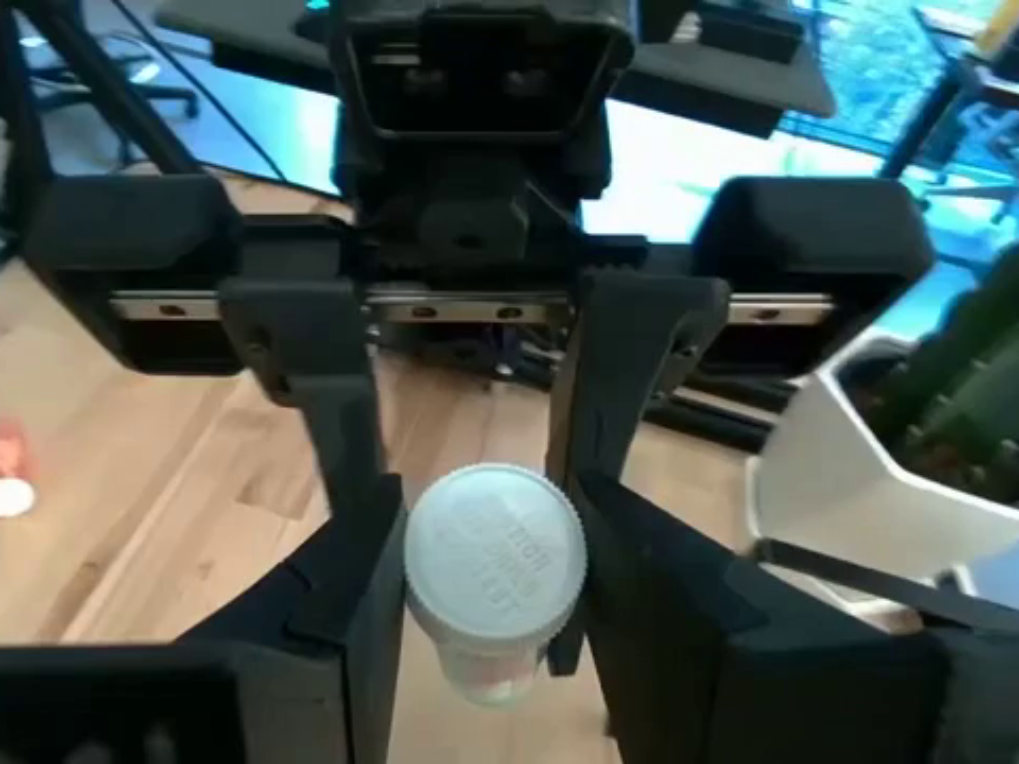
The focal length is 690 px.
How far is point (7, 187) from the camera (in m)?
0.541
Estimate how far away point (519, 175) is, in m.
0.150
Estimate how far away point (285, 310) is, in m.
0.142
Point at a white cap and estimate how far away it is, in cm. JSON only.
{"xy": [495, 554], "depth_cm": 9.5}
